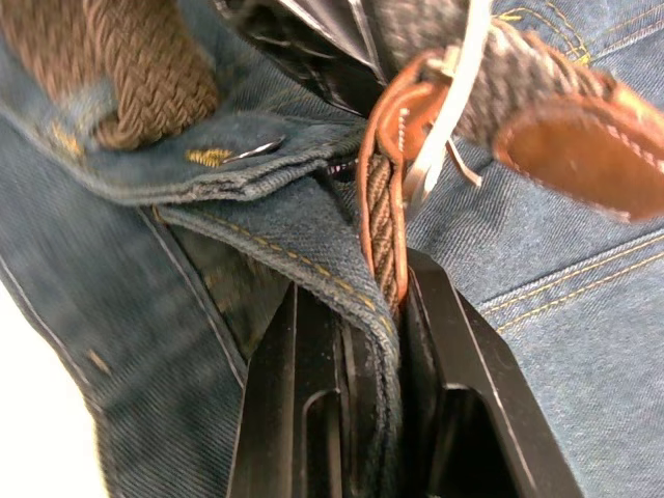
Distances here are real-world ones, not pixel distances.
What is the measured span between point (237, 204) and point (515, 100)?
53mm

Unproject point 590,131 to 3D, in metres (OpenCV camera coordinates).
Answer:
(0.042, -0.018, 0.065)

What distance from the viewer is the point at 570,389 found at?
14.1cm

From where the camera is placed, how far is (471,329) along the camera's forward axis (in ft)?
0.206

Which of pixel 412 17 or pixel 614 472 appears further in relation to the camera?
pixel 614 472

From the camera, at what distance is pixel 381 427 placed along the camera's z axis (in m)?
0.060

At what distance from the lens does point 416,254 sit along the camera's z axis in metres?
0.076

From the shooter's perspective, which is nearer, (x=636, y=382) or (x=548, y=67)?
(x=548, y=67)

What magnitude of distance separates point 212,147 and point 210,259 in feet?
0.100

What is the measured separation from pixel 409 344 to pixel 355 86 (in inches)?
1.83

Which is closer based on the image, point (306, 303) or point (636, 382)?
point (306, 303)

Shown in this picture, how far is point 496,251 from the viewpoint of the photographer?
0.139 m

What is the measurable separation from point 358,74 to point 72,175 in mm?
88

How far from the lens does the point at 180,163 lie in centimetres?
9.2

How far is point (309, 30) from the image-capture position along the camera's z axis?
70 millimetres

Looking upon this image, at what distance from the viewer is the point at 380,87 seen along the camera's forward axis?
0.072 meters

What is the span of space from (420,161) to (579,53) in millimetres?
148

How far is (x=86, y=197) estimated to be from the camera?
114mm

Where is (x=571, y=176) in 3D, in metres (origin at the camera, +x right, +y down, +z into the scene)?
(0.042, -0.012, 0.072)

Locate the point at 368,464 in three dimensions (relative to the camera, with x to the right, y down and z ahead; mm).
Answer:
(6, 33, 61)

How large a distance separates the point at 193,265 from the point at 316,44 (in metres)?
0.065
